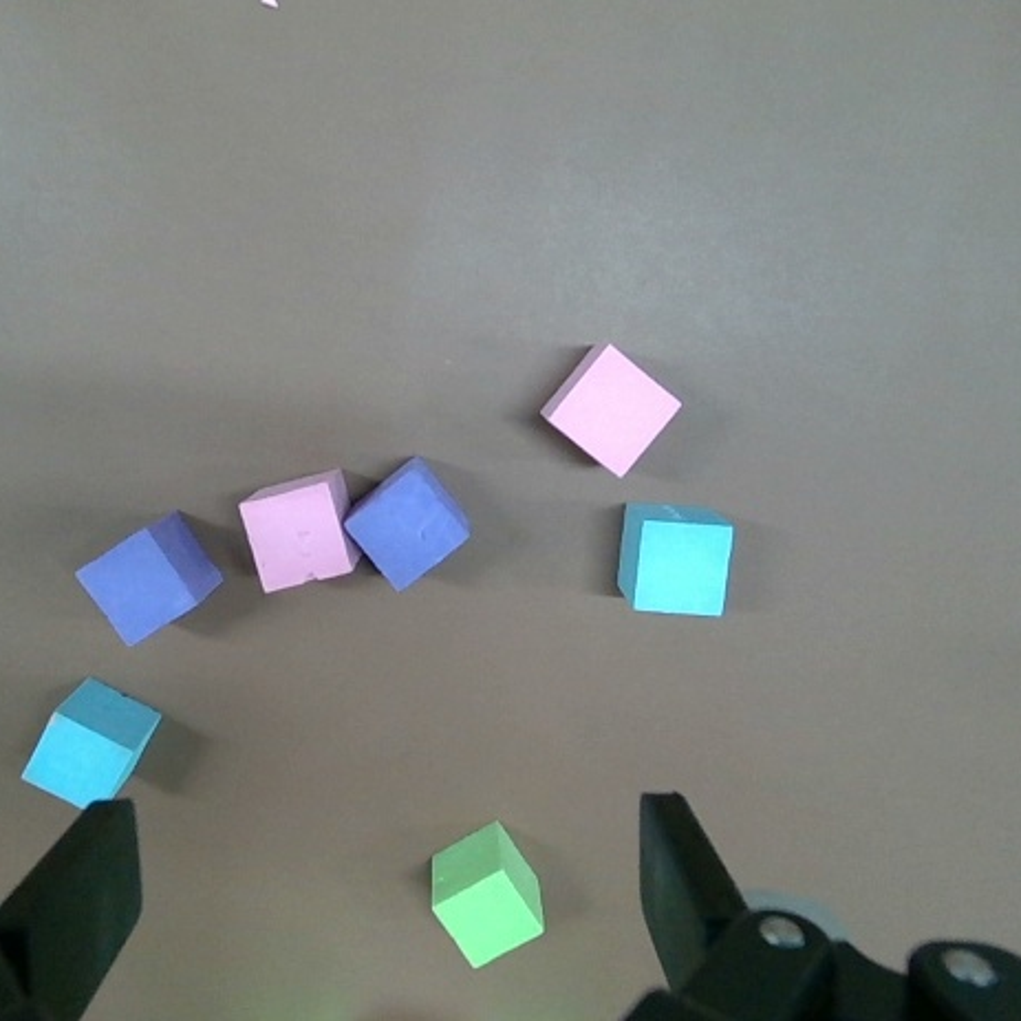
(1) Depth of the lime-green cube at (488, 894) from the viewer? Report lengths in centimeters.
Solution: 60.0
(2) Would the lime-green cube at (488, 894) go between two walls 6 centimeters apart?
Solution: No.
